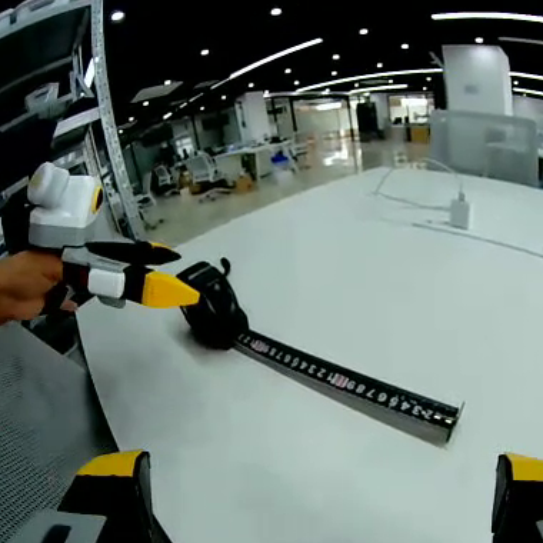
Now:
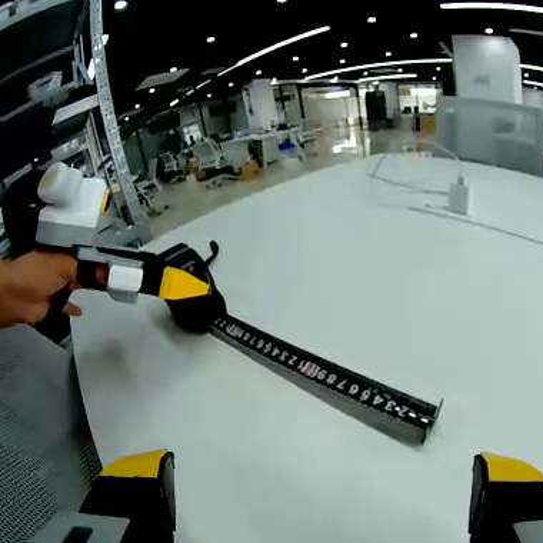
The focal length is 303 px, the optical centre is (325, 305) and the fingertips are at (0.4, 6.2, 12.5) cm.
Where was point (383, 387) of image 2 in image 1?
[409, 394]
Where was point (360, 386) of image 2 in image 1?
[388, 394]
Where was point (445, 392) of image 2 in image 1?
[462, 396]
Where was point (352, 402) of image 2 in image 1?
[381, 408]
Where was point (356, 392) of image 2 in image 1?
[385, 399]
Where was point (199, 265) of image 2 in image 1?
[223, 282]
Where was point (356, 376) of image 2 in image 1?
[383, 385]
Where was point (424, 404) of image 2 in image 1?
[448, 407]
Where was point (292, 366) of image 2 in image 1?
[321, 378]
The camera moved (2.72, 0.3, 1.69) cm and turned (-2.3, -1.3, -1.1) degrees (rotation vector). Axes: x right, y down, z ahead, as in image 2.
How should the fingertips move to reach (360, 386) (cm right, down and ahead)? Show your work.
Match in image 1: (388, 394)
Lens distortion: small
Without the rotation = (388, 394) rotated by (2.3, 1.3, 1.1) degrees = (393, 383)
Parallax in x = 393 - 360 = 33 px
Pixels from centre = 393 - 325 = 68 px
Depth = (focal length × move right - pixels from centre × move ahead) / parallax = (303 × 2.72 - 68 × 1.69) / 33 = (824.16 - 114.92) / 33 = 709.24 / 33 = 21.5 cm
Right of the camera ≈ 2.6 cm
Down from the camera ≈ 5.9 cm
From the fingertips = (right, down, depth) - fingertips = (2.6, 5.9, 21.5) - (0.4, 6.2, 12.5) = (2.2, -0.3, 9.0) cm
Between the fingers? no
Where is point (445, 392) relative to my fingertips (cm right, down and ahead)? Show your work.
Match in image 1: (462, 396)
Lens distortion: too large to triangulate
Depth ≈ 21.1 cm
Right of the camera ≈ 9.1 cm
Down from the camera ≈ 6.5 cm
From the fingertips = (right, down, depth) - fingertips = (9.1, 6.5, 21.1) - (0.4, 6.2, 12.5) = (8.7, 0.3, 8.6) cm
Between the fingers? no
